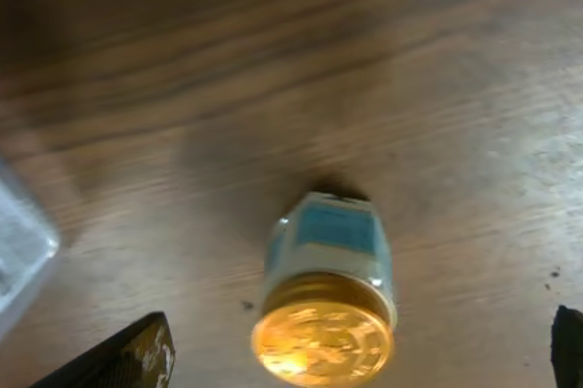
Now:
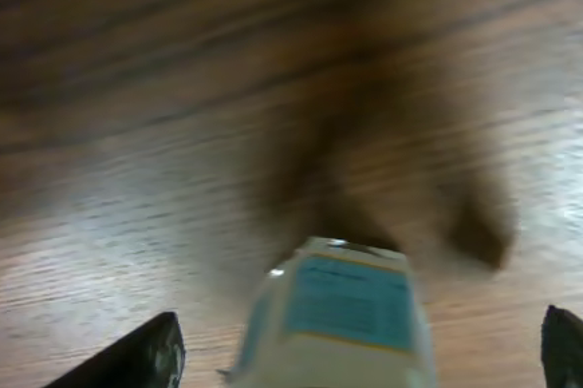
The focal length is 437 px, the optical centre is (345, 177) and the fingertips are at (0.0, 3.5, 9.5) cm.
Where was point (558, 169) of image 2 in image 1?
[469, 140]
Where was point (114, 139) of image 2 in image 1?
[176, 129]
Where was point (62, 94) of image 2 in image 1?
[144, 99]
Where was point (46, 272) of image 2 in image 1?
[121, 227]
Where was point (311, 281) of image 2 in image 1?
[311, 217]
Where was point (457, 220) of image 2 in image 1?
[407, 178]
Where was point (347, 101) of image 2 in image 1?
[332, 99]
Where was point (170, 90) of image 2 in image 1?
[217, 95]
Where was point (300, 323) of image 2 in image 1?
[307, 237]
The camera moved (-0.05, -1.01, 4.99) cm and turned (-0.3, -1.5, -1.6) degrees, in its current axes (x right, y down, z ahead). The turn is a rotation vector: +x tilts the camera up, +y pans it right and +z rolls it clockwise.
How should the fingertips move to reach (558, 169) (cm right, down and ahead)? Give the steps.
Match in image 1: (469, 140)
Lens distortion: small
With the camera's turn undone = (469, 140) rotated by (0.3, 1.5, 1.6) degrees = (483, 141)
Parallax in x = 483 - 558 = -75 px
Pixels from centre = 483 - 345 = 138 px
Depth = (focal length * move right - pixels from centre * move ahead) / parallax = (437 * (-0.05) - 138 * 4.99) / (-75) = (-21.85 - 688.62) / (-75) = -710.47 / (-75) = 9.5 cm
Right of the camera = (x - centre x) * depth / focal length = (558 - 345) * 9.5 / 437 = 4.6 cm
Down from the camera = (y - centre y) * depth / focal length = (169 - 177) * 9.5 / 437 = -0.2 cm
Offset = (right, down, depth) - fingertips = (4.6, -0.2, 9.5) - (0.0, 3.5, 9.5) = (4.6, -3.7, 0.0) cm
Between the fingers? no
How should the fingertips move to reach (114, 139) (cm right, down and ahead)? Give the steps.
Match in image 1: (176, 129)
Lens distortion: small
With the camera's turn undone = (176, 129) rotated by (0.3, 1.5, 1.6) degrees = (190, 123)
Parallax in x = 190 - 114 = 76 px
Pixels from centre = 190 - 345 = -155 px
Depth = (focal length * move right - pixels from centre * move ahead) / parallax = (437 * (-0.05) - (-155) * 4.99) / 76 = (-21.85 - (-773.45)) / 76 = 751.6 / 76 = 9.9 cm
Right of the camera = (x - centre x) * depth / focal length = (114 - 345) * 9.9 / 437 = -5.2 cm
Down from the camera = (y - centre y) * depth / focal length = (139 - 177) * 9.9 / 437 = -0.9 cm
Offset = (right, down, depth) - fingertips = (-5.2, -0.9, 9.9) - (0.0, 3.5, 9.5) = (-5.2, -4.4, 0.4) cm
Between the fingers? no
